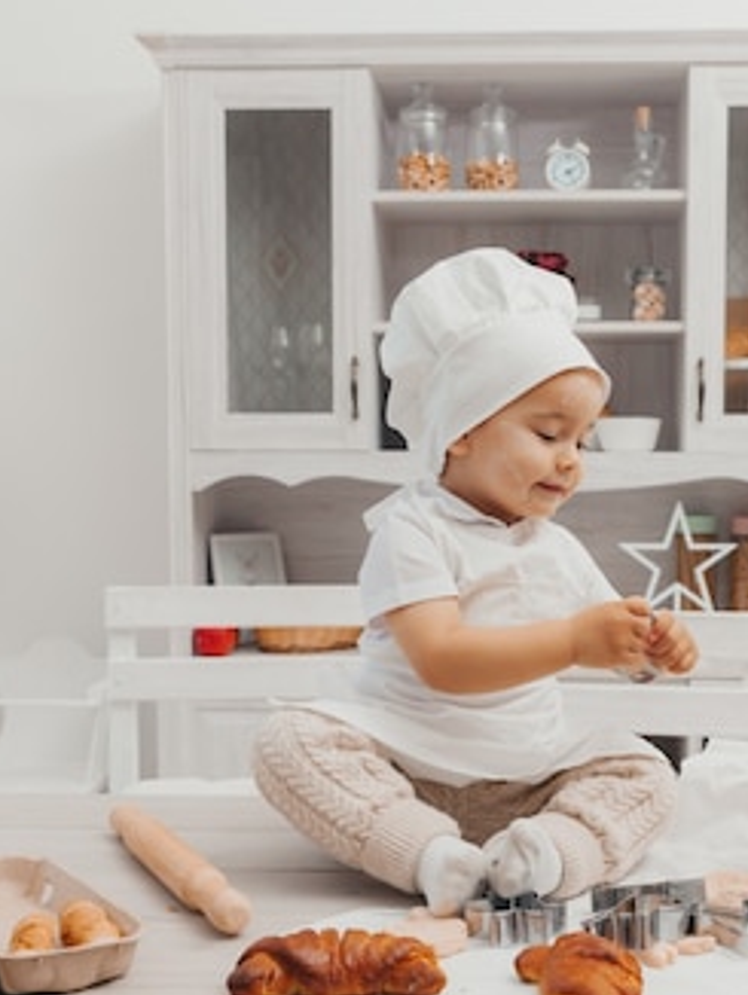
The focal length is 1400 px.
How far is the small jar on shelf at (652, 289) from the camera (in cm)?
262.1
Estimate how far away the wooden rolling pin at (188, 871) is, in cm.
105.4
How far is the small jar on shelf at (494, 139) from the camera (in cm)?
260.2
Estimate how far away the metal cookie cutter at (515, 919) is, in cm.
97.0
